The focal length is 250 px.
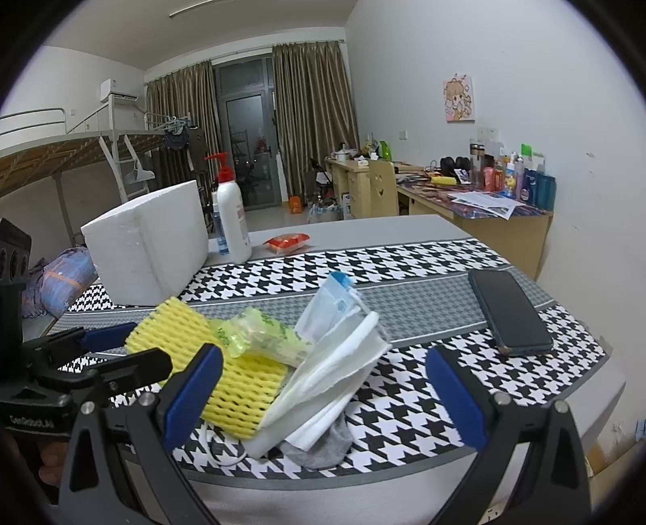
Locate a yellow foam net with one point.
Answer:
(226, 364)

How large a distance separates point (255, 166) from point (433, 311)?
13.066 feet

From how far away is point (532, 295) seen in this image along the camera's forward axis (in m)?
0.262

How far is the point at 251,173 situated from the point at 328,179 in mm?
1446

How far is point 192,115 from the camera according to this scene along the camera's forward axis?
2851mm

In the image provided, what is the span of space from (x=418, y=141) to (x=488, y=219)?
143.2 centimetres

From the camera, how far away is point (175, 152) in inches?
120.50

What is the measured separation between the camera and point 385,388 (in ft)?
0.620

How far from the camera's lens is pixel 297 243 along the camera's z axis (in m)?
0.437

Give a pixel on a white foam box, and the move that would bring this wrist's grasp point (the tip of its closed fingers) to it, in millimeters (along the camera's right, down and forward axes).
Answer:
(149, 249), offset (-242, -71, 151)

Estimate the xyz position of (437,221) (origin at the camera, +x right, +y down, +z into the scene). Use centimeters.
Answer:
(27.6, -13.1, 54.7)

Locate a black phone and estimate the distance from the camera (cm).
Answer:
(508, 315), 22.2 cm

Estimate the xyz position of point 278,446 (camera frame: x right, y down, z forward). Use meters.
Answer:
(-0.032, 0.122, 0.144)

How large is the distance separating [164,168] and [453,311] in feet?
14.317

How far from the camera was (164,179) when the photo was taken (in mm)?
3234

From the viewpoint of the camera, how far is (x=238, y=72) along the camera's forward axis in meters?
2.775

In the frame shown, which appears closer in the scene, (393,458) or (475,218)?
(393,458)

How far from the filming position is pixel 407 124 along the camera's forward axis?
179.2 centimetres

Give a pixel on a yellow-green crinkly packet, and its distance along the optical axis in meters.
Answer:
(262, 334), 0.159 meters

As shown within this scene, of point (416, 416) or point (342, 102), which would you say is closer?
point (416, 416)

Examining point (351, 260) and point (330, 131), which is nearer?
point (351, 260)

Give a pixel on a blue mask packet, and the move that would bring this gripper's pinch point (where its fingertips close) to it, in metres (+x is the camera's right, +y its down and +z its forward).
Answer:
(330, 298), offset (0.004, -0.018, 0.066)

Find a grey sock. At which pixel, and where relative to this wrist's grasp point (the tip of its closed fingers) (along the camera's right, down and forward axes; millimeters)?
(323, 444), offset (-1, 79, 10)
